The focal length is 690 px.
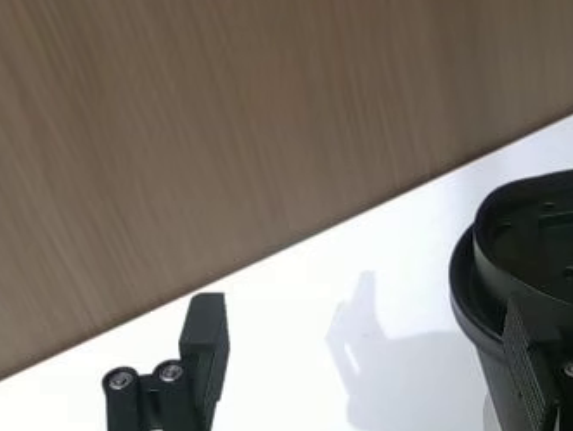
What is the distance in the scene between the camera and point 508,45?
0.422 metres

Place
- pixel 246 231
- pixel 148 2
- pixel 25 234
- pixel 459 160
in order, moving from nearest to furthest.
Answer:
pixel 148 2
pixel 25 234
pixel 246 231
pixel 459 160

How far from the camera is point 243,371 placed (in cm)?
36.7

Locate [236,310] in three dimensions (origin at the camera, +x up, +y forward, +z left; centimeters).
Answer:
(-5.5, 40.7, 2.9)

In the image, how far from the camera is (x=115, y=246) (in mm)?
386

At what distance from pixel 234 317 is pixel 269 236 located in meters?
0.055

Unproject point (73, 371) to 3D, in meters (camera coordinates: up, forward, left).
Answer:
(-0.088, 0.403, 0.120)

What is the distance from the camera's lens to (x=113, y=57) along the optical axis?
0.334 metres

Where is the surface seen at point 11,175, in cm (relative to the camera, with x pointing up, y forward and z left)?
(2.0, 34.5, 13.4)

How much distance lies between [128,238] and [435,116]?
200mm

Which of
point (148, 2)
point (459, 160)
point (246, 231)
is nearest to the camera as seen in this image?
point (148, 2)

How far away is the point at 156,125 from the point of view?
0.359m

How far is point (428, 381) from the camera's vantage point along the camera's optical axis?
0.325m

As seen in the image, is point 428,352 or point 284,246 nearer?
point 428,352

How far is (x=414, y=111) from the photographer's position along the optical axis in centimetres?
41.9

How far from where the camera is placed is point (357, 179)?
1.403ft

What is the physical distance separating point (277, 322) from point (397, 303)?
6.8cm

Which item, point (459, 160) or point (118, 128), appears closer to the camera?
point (118, 128)

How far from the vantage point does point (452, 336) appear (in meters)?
0.345

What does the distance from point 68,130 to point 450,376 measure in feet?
0.725

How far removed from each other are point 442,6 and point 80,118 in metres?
0.211

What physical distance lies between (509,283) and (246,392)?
0.203 metres

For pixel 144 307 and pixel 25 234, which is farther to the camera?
pixel 144 307
